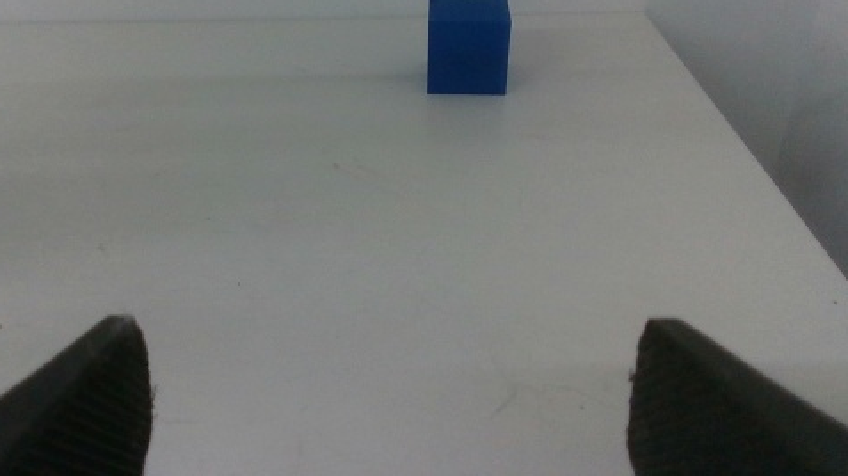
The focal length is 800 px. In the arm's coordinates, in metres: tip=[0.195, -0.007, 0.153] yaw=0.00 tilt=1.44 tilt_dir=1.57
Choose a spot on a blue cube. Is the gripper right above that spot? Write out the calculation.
Blue cube: pixel (468, 43)
Spot straight below the gripper: below the image
Error right in the image ≈ 0.065 m
Error up in the image ≈ 0.384 m
Image right, in the arm's axes = (cos(yaw), sin(yaw)) = (cos(0.00), sin(0.00)) = (1.000, 0.000)
Image up, in the arm's axes = (-sin(yaw), cos(yaw)) = (0.000, 1.000)
Move = error right · image right + error up · image up = 0.065 · (1.000, 0.000) + 0.384 · (0.000, 1.000) = (0.065, 0.384) m
Target = tip + move = (0.195, -0.007) + (0.065, 0.384) = (0.260, 0.377) m
Distance to move = √(0.065² + 0.384²) = 0.389 m
Lined up (within 0.02 m)? 0.389 ≥ 0.02, so no
